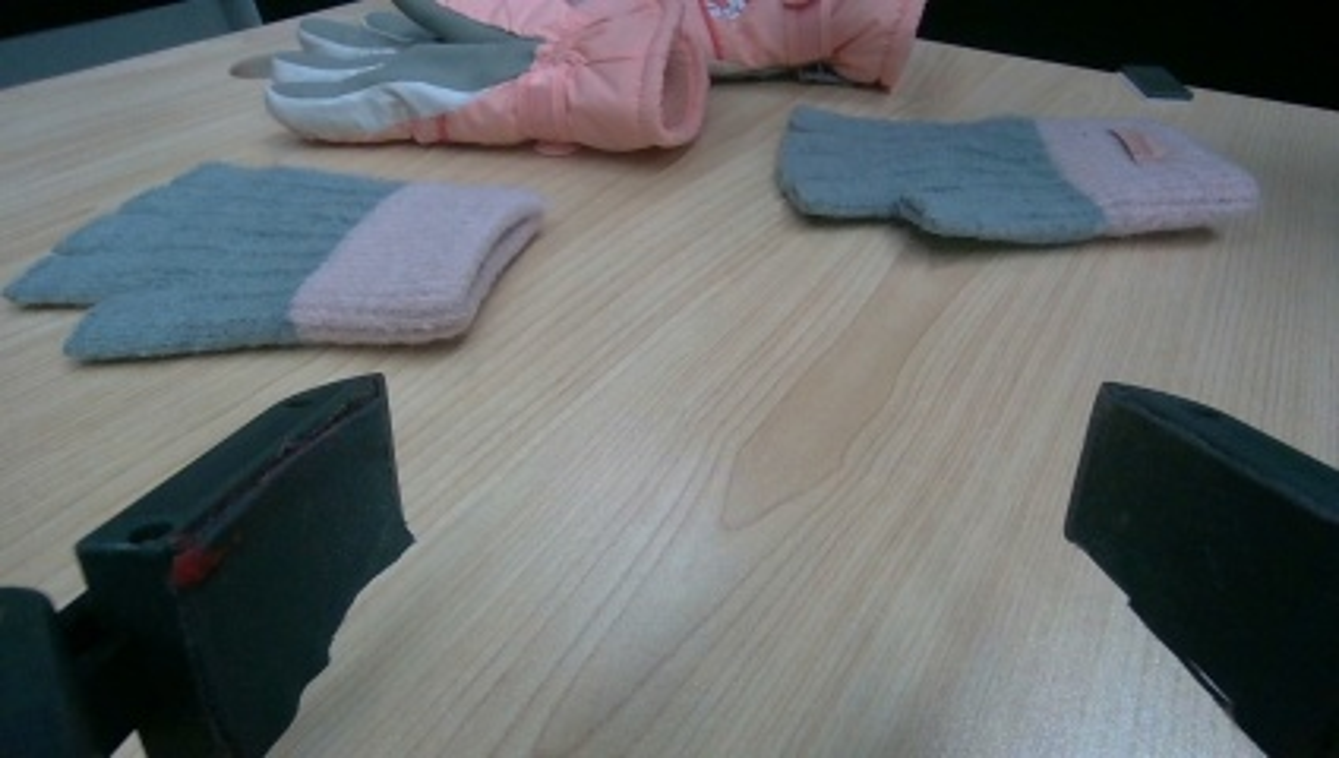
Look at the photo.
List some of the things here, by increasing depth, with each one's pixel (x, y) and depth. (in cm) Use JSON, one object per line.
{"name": "gray and pink knit glove", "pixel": [216, 257], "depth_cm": 22.5}
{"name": "gray and pink knit glove", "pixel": [1002, 178], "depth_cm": 25.2}
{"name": "pink and gray padded glove", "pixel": [601, 74], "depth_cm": 26.5}

